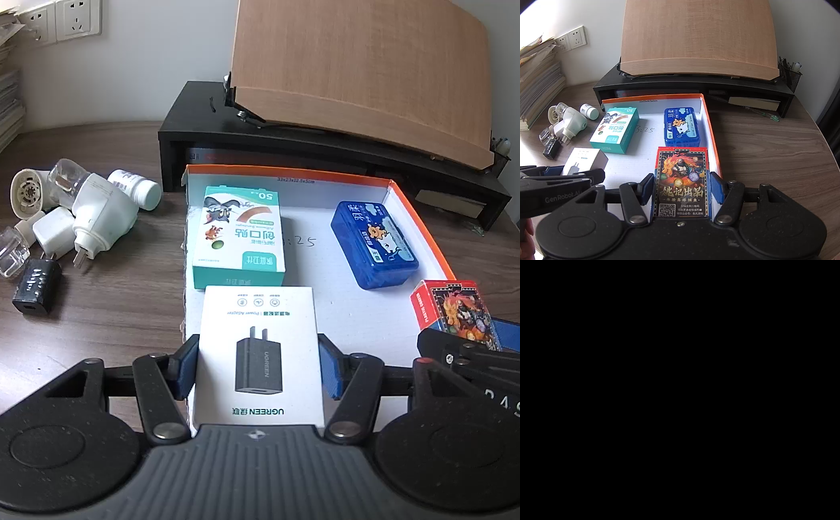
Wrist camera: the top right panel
- the spot at pixel (784, 105) camera distance (cm): 30.5
- the spot at pixel (676, 159) depth value (cm): 14.6
- camera range to the spot at pixel (703, 46) (cm): 28.6
- less depth (the orange wall located at (712, 132) vs the red card box located at (682, 176)): red card box
- the spot at pixel (741, 30) camera depth (cm): 26.4
- the red card box located at (682, 176) to the orange wall located at (712, 132) straight line (cm): 11.3
